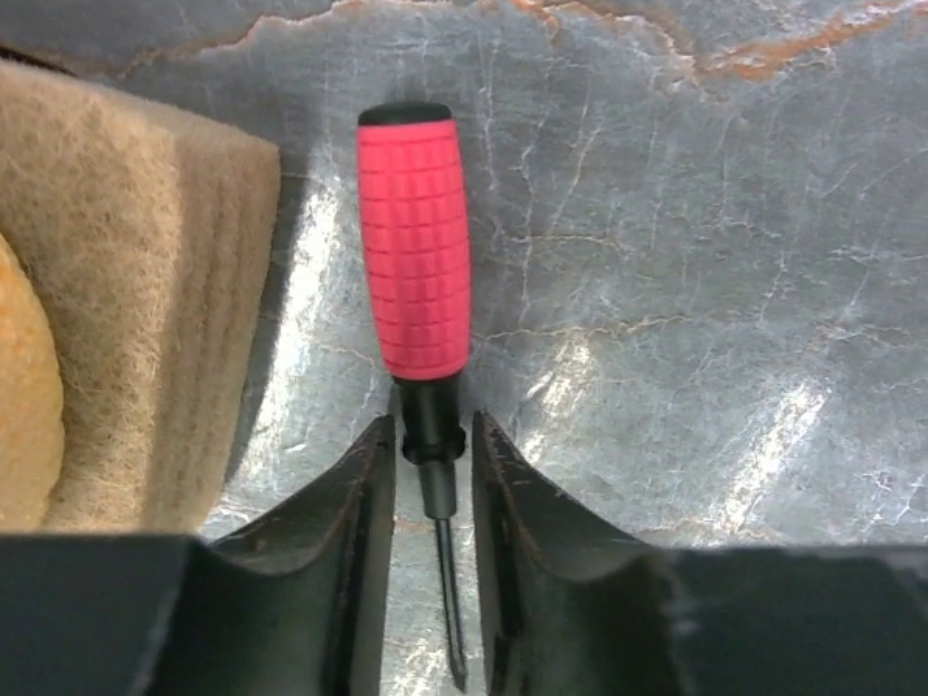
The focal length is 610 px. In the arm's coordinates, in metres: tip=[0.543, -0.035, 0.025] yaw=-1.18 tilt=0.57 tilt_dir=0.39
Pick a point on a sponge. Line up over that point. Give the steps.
Sponge: pixel (90, 291)
Where the gripper would land: (432, 422)
Gap right in the picture ≈ -0.052 m
Gap up in the picture ≈ 0.044 m
Picture right, in the arm's axes = (cos(yaw), sin(yaw)) = (cos(-1.18), sin(-1.18)) = (0.381, -0.925)
Picture up, in the arm's axes = (-sin(yaw), cos(yaw)) = (0.925, 0.381)
Move = gap right × picture right + gap up × picture up = -0.052 × (0.381, -0.925) + 0.044 × (0.925, 0.381) = (0.021, 0.065) m
Target = tip + move = (0.543, -0.035) + (0.021, 0.065) = (0.564, 0.030) m
Distance to move = √(0.021² + 0.065²) = 0.068 m
Lined up to begin with (within 0.02 m)? 0.068 ≥ 0.02, so no
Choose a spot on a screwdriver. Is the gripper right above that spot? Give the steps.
Screwdriver: pixel (416, 260)
Where the gripper would land: (432, 422)
Gap right in the picture ≈ -0.002 m
Gap up in the picture ≈ 0.044 m
Picture right, in the arm's axes = (cos(yaw), sin(yaw)) = (cos(-1.18), sin(-1.18)) = (0.381, -0.925)
Picture up, in the arm's axes = (-sin(yaw), cos(yaw)) = (0.925, 0.381)
Move = gap right × picture right + gap up × picture up = -0.002 × (0.381, -0.925) + 0.044 × (0.925, 0.381) = (0.040, 0.019) m
Target = tip + move = (0.543, -0.035) + (0.040, 0.019) = (0.583, -0.016) m
Distance to move = √(0.040² + 0.019²) = 0.044 m
Lined up (within 0.02 m)? 0.044 ≥ 0.02, so no
